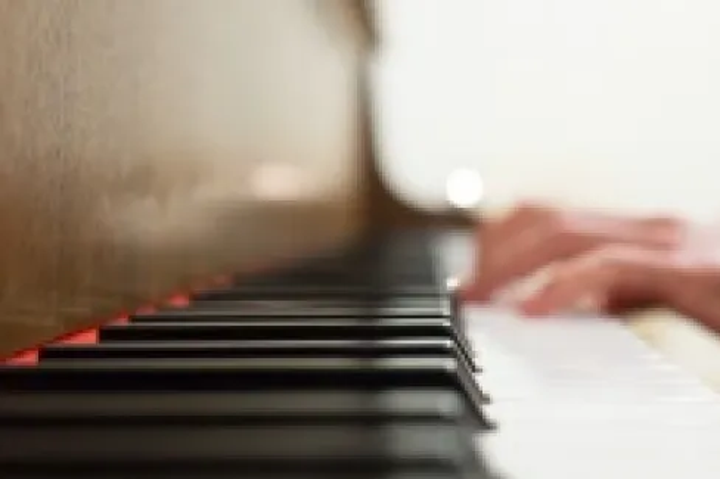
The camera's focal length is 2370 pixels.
The spot at (81, 380) has a depth from the camera of 0.471 m.
Along the camera's viewing axis, the piano key at (255, 348) is 0.511 m out.
The nearer to the camera, of the spot at (87, 128) and the spot at (562, 289), is the spot at (87, 128).
Seen from the camera, the spot at (71, 154) lies at a depth of 0.503 m.
